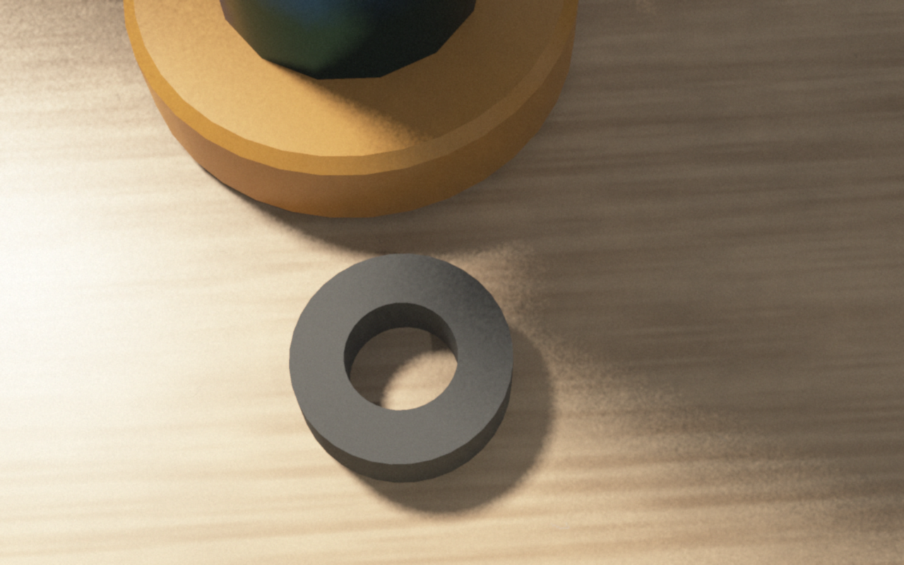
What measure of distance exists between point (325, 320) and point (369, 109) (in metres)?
0.06

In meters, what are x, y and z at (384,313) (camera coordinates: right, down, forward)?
(-0.019, 0.009, 0.372)

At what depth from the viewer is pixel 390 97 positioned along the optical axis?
37.6cm

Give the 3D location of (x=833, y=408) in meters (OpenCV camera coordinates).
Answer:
(0.109, 0.036, 0.372)

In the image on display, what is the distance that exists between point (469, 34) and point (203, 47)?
7.9cm

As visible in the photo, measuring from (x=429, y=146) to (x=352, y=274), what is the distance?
0.04m

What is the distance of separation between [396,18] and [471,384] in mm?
103

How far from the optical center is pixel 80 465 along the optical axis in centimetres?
37.0

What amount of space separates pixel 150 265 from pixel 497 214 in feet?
0.35

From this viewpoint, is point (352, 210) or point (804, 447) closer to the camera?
point (804, 447)

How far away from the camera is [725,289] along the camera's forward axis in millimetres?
387

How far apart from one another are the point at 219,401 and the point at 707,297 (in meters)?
0.15

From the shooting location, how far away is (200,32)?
0.39 m

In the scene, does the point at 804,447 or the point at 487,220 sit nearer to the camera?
the point at 804,447

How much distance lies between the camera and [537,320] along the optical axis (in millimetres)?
385

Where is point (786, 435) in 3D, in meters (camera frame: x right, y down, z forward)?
(0.095, 0.044, 0.369)

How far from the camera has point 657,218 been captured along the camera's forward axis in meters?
0.40

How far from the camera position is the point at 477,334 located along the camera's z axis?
1.191 ft

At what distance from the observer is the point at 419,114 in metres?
0.37

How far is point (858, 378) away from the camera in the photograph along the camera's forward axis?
0.38 m
